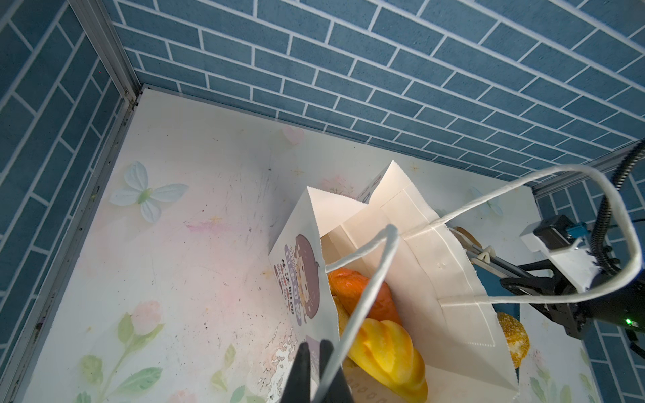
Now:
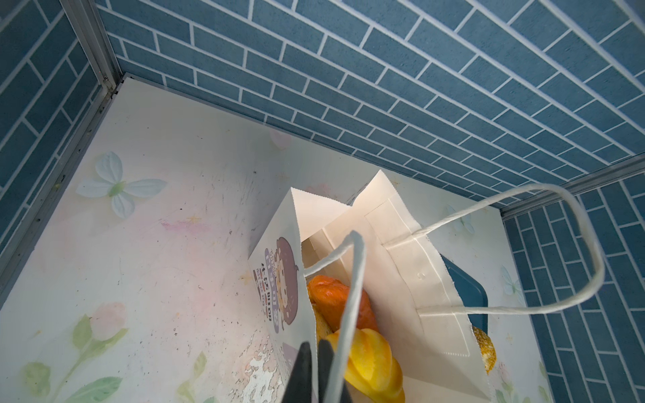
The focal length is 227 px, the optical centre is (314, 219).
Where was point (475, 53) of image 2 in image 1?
[496, 20]
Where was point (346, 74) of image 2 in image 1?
[355, 59]
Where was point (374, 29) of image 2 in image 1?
[382, 9]
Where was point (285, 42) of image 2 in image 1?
[292, 35]
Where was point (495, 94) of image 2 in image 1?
[521, 62]
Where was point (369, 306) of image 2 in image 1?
[389, 297]
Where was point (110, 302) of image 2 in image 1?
[146, 301]
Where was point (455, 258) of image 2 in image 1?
[481, 242]
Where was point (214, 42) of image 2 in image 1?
[222, 44]
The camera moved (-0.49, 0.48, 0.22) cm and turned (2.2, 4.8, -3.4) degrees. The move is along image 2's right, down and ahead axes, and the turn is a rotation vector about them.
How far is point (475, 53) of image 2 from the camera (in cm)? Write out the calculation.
In image 1: (496, 20)
Lens distortion: small, but non-square pixels can throw off triangulation
Depth ≈ 39.4 cm
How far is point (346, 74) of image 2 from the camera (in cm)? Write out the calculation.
In image 1: (355, 59)
Lens distortion: small, but non-square pixels can throw off triangulation
Depth ≈ 44.0 cm
